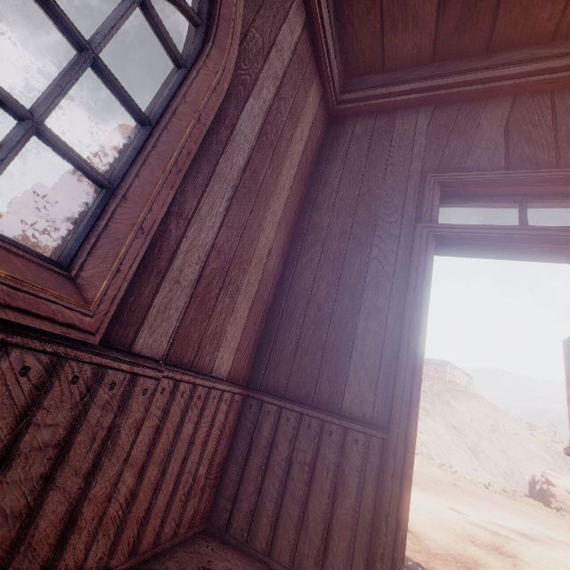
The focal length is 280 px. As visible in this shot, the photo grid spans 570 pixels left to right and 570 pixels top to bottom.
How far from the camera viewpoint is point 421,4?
2539mm

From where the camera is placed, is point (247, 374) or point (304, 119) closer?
point (247, 374)

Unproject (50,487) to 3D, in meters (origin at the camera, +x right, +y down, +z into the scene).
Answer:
(-0.77, 0.67, 0.94)

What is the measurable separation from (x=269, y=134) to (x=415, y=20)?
2.01 m

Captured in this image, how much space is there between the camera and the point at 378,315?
6.65ft

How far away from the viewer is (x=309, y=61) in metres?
2.52

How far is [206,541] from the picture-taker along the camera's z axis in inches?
65.1

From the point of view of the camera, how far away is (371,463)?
1637mm

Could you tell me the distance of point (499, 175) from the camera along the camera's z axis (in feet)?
6.96

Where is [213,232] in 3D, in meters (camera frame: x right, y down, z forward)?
(-0.40, -0.30, 1.60)

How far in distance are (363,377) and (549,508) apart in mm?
25850

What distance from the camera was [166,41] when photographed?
3.97ft

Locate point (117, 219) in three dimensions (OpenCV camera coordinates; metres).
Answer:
(-0.60, -0.24, 1.03)

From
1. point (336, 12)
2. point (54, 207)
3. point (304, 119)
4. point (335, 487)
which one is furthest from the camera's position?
point (54, 207)

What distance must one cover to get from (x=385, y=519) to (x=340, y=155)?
285 centimetres

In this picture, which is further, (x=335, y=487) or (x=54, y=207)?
(x=54, y=207)

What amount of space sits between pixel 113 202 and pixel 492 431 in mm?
37249

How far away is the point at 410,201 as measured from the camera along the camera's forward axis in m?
2.35

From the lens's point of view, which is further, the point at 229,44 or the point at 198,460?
the point at 198,460

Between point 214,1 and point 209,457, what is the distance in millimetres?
2462

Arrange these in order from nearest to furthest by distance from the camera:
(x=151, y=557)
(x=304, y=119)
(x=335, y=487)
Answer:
(x=151, y=557) → (x=335, y=487) → (x=304, y=119)

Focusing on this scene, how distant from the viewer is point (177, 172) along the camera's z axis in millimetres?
1218

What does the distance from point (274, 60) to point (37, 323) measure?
2.15 meters
